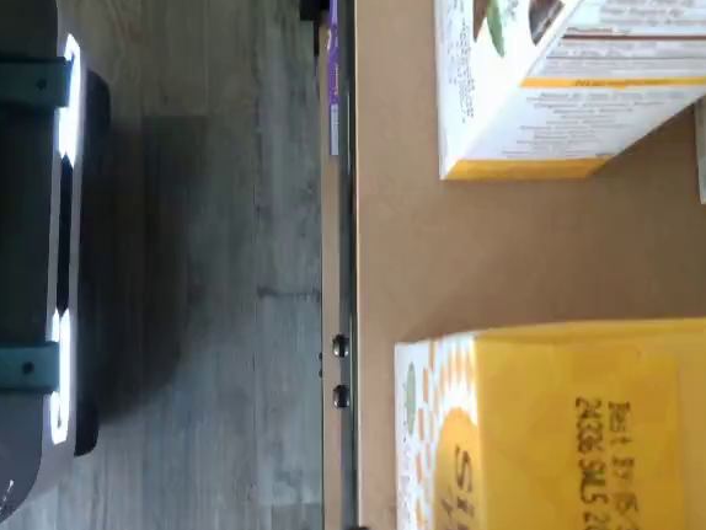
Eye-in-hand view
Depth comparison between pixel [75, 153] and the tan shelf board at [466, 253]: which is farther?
Pixel [75, 153]

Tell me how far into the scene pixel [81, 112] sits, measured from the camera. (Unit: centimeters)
72.6 centimeters

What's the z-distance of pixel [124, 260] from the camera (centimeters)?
97.5 centimeters

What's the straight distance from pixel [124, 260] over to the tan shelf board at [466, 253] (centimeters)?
79.3 centimeters

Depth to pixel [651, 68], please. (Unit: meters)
0.159 meters

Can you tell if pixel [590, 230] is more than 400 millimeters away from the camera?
No

